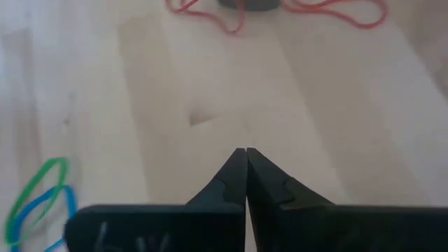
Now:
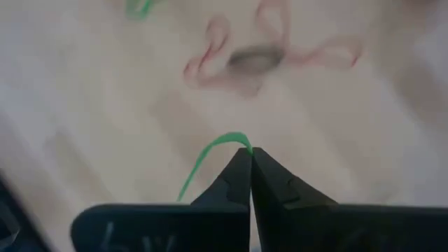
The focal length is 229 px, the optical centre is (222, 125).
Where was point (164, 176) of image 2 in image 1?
[101, 99]
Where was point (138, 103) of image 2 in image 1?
[111, 19]
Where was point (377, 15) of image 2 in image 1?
out of view
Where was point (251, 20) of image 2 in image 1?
out of view
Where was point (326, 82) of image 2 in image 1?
[333, 40]
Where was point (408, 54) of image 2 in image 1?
out of view
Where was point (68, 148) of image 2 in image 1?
[28, 47]
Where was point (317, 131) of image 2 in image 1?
[303, 97]
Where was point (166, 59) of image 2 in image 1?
out of view
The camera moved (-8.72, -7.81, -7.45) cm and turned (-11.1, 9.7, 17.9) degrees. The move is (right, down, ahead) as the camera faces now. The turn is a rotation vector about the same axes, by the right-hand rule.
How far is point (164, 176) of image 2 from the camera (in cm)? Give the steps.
Same point in image 1: (101, 99)
Lens distortion: small
Without the rotation = (101, 99) rotated by (11.1, -9.7, -17.9) degrees = (32, 99)
Disparity in x = 32 - 164 = -132 px
Pixels from centre = 32 - 222 = -190 px
Depth = (focal length * move right - pixels from centre * move ahead) / disparity = (229 * (-8.72) - (-190) * (-7.45)) / (-132) = (-1996.88 - 1415.5) / (-132) = -3412.38 / (-132) = 25.9 cm
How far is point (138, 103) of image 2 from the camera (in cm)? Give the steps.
Same point in image 1: (111, 19)
Lens distortion: small
Without the rotation = (111, 19) rotated by (11.1, -9.7, -17.9) degrees = (-1, 0)
Disparity in x = -1 - 138 = -139 px
Pixels from centre = -1 - 222 = -223 px
Depth = (focal length * move right - pixels from centre * move ahead) / disparity = (229 * (-8.72) - (-223) * (-7.45)) / (-139) = (-1996.88 - 1661.35) / (-139) = -3658.23 / (-139) = 26.3 cm
